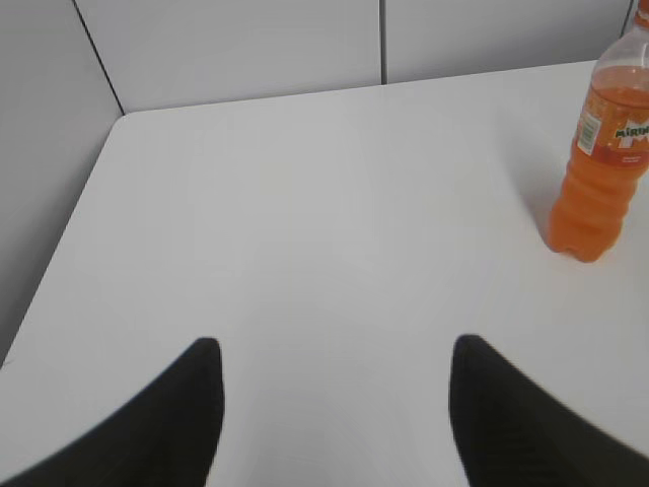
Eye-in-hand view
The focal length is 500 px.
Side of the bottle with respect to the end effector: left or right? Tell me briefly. It's right for the bottle.
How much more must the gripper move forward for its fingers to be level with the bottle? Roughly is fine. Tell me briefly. Something like 29 centimeters.
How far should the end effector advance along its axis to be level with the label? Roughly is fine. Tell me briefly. The label: 28 centimeters.
